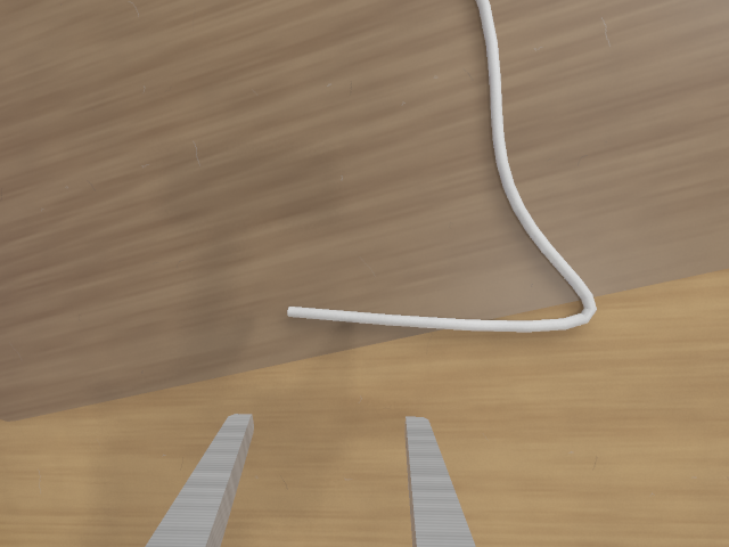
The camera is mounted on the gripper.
Pixel (93, 308) sits 227 mm from the camera.
distance from pixel (131, 331) to pixel (395, 89) is roughly 174 mm
The distance between the lens and pixel (131, 331) is 224 mm.
The range from the camera to pixel (64, 70) is 228 mm.
Measured in 3D, the distance from pixel (93, 308) to pixel (105, 51) is 129 mm.
The distance from the camera to pixel (395, 89) comes out to 203 mm.
The estimated depth of pixel (330, 505) from the camera is 210 mm.
